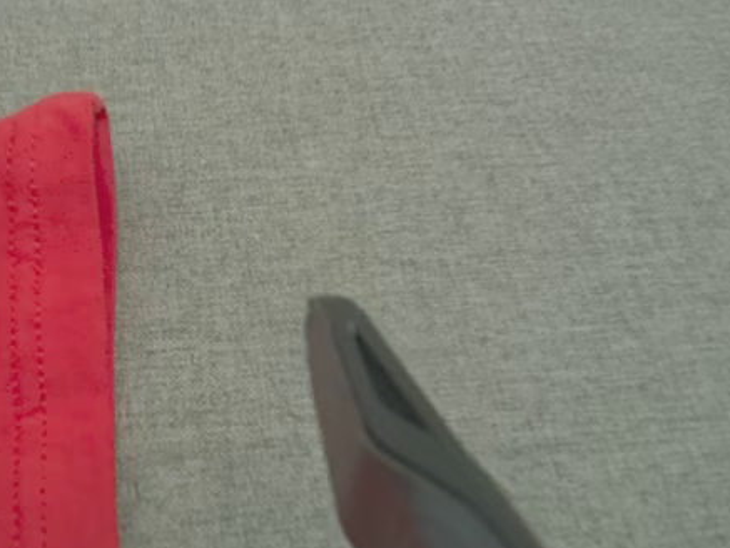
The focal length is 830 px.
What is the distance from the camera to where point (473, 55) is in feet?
0.73

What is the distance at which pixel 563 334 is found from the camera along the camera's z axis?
0.18 meters

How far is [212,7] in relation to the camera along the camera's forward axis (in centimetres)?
21.5

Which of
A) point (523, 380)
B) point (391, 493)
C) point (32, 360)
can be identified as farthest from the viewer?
point (523, 380)

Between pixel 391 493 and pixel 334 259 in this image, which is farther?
pixel 334 259

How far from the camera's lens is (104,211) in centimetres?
16.2

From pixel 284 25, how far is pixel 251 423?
0.365ft

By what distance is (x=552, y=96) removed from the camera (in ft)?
0.72

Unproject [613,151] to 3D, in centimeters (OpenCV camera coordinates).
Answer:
(5.4, -2.8, 21.2)

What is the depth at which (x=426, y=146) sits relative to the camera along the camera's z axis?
20.0cm

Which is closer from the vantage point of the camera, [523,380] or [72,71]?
[523,380]

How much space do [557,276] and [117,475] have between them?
9.9 centimetres

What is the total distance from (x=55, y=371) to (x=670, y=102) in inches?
6.38

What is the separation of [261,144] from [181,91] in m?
0.03

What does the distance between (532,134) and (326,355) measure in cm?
12.3

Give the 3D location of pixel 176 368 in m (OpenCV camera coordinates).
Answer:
(-0.035, 0.018, 0.154)

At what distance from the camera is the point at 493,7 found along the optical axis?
23.6cm

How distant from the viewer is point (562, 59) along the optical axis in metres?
0.23

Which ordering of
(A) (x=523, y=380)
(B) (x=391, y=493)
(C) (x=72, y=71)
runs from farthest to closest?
(C) (x=72, y=71) → (A) (x=523, y=380) → (B) (x=391, y=493)

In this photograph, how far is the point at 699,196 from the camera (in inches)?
8.24

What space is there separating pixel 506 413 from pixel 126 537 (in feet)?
0.24

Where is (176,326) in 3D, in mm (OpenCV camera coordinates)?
(-36, 11, 159)
